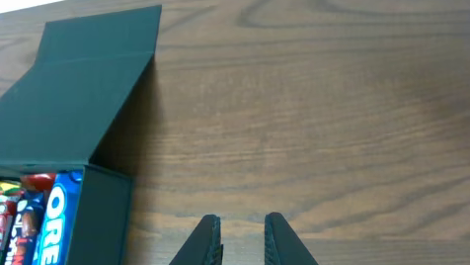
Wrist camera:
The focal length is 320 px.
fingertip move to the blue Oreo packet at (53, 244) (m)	left: 0.165, then down: 0.148, then forward: 0.139
